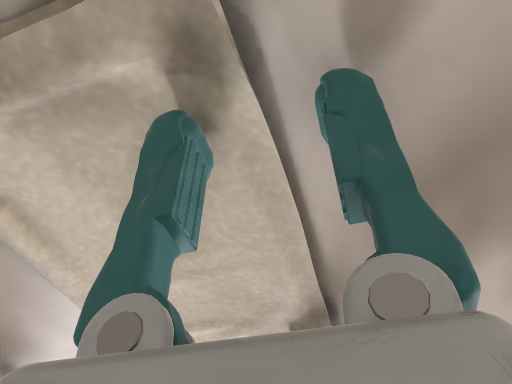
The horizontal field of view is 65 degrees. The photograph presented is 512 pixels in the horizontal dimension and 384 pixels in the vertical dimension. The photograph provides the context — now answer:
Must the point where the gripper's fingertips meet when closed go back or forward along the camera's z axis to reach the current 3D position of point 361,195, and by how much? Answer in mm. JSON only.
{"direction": "back", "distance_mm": 34}

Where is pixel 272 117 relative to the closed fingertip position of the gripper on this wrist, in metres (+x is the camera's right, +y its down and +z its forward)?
(0.004, -0.005, 0.015)

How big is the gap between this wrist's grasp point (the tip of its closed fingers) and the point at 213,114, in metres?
0.017

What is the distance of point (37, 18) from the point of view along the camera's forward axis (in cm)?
10.9

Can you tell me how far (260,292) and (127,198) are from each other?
94mm

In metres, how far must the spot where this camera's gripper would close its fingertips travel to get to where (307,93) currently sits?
0.021

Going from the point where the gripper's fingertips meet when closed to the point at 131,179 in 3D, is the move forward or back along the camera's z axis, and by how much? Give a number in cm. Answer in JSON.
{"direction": "forward", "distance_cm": 3.3}

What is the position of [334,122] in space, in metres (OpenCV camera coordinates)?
(0.020, -0.017, 0.099)

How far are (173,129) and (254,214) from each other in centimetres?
6.1

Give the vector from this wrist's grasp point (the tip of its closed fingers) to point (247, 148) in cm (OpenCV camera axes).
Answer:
(-0.4, 0.5, 1.8)

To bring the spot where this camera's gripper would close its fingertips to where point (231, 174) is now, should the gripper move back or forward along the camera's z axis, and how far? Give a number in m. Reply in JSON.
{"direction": "forward", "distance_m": 0.025}

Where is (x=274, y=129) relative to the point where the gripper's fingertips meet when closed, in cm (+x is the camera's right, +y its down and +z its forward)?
(0.5, -0.1, 1.9)

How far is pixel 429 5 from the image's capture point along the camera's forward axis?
0.111 m

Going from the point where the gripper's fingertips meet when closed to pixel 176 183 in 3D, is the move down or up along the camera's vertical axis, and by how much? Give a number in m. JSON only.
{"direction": "down", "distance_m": 0.019}

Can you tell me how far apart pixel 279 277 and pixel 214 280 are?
3.5 cm

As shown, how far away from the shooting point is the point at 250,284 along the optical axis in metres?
0.212

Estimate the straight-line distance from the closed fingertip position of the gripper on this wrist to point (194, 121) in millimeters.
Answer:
20

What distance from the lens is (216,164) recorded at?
144 millimetres

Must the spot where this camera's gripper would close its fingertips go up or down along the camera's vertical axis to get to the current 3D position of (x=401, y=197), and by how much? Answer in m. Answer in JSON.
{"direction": "down", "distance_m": 0.022}

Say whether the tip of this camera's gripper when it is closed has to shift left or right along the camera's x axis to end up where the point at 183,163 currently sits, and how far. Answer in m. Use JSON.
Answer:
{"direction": "left", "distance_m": 0.021}
